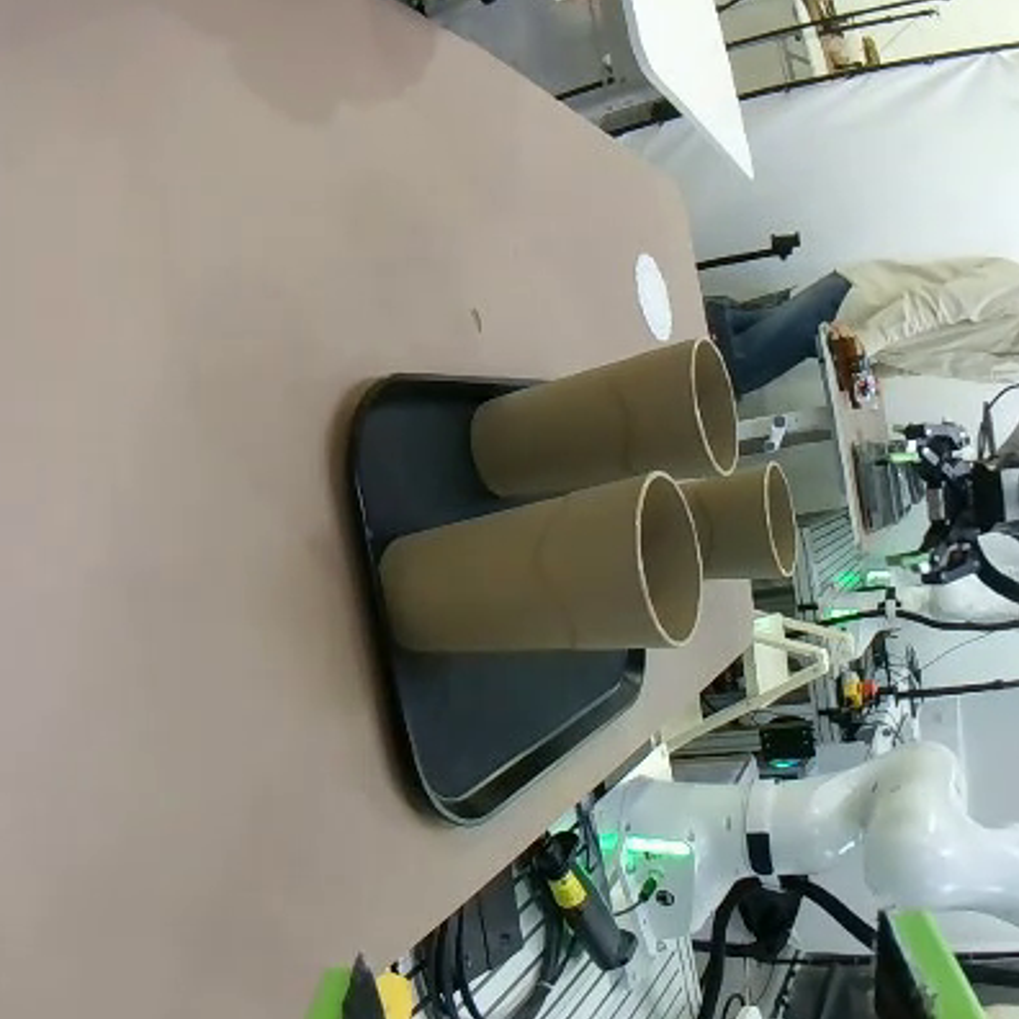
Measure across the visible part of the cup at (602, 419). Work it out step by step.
Physical size ≈ 16.3 cm
Opposite edges: (472, 434), (733, 405)
Apparent size = √((733 − 472)² + (434 − 405)²) = 263 px
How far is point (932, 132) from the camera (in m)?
2.598
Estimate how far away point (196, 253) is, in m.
0.360
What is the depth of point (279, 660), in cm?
40.1
